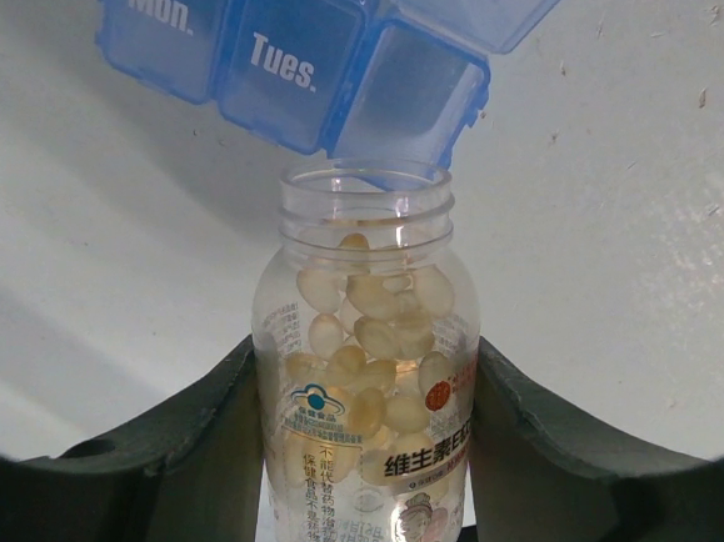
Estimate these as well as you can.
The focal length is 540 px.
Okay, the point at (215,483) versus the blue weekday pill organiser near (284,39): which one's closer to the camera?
the point at (215,483)
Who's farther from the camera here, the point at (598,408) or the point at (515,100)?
the point at (598,408)
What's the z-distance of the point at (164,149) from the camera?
17.0 centimeters
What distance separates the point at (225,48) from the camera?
12.0 centimeters
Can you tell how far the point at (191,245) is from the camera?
19.4 centimeters
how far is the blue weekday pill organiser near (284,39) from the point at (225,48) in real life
1.4 centimeters
